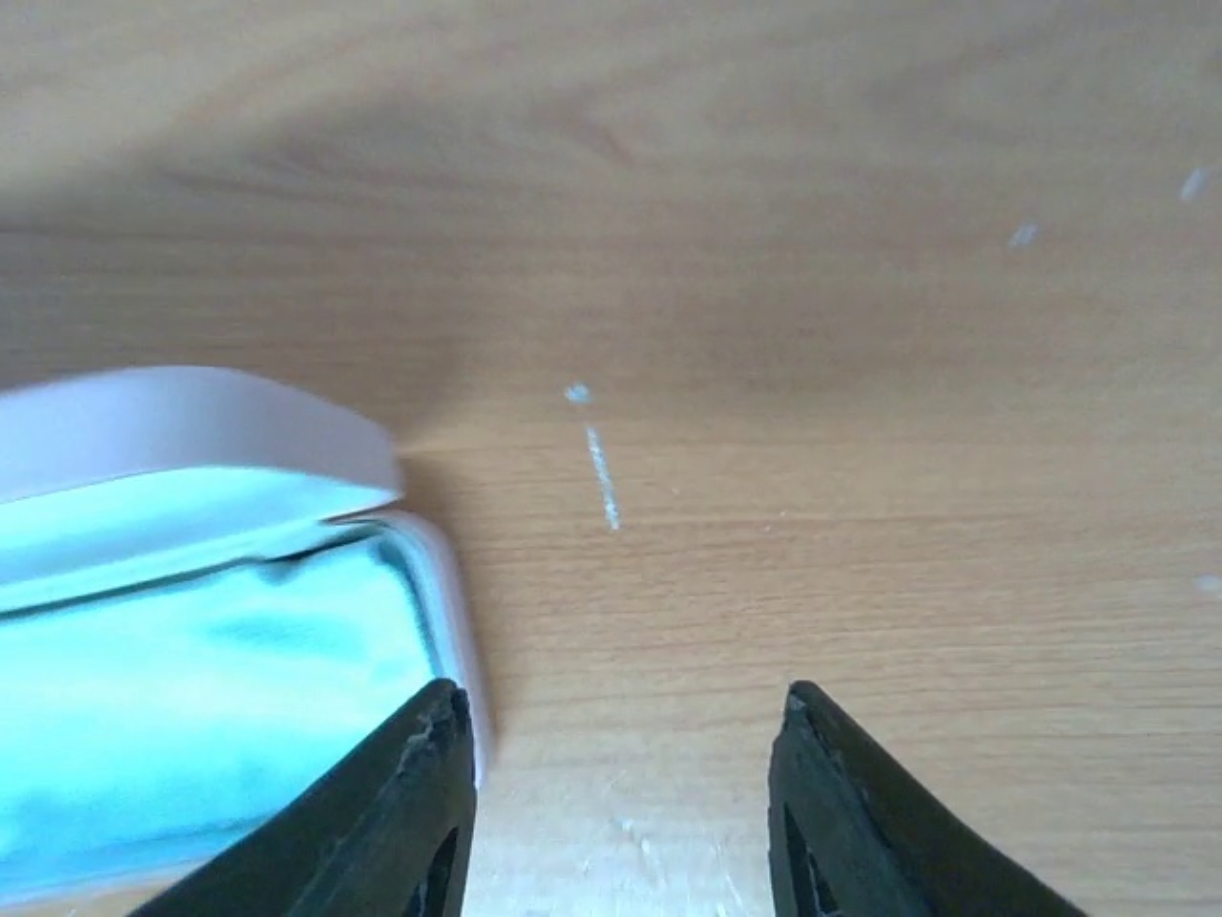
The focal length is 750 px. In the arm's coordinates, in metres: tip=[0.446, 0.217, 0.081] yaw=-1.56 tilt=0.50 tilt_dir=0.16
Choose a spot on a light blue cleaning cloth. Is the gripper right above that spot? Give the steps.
Light blue cleaning cloth: pixel (172, 711)
Where the gripper would land: (650, 605)
Gap right in the picture: about -0.108 m
Gap up in the picture: about -0.023 m
Picture right, in the arm's axes = (cos(yaw), sin(yaw)) = (cos(-1.56), sin(-1.56)) = (0.011, -1.000)
Picture up, in the arm's axes = (-sin(yaw), cos(yaw)) = (1.000, 0.011)
Move = gap right * picture right + gap up * picture up = -0.108 * (0.011, -1.000) + (-0.023) * (1.000, 0.011) = (-0.024, 0.108) m
Target = tip + move = (0.446, 0.217) + (-0.024, 0.108) = (0.422, 0.325) m
Distance to move = sqrt((-0.024)^2 + 0.108^2) = 0.111 m
Lined up (within 0.02 m)? 0.111 >= 0.02, so no
